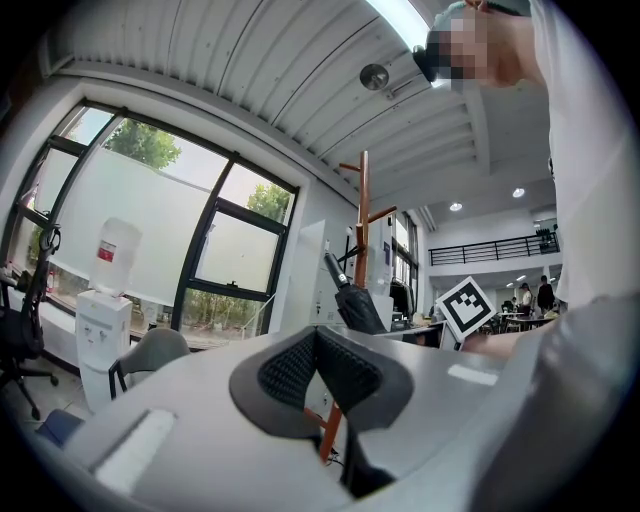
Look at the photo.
Is pixel (435, 155) in excess of 0.6 m from the lens?
A) Yes
B) No
A)
What's the camera's distance to pixel (286, 224)?
A) 6.3 m
B) 11.4 m
C) 1.9 m
D) 3.5 m
C)
Depth of pixel (200, 162) from the viewer?
A) 0.8 m
B) 1.3 m
B)
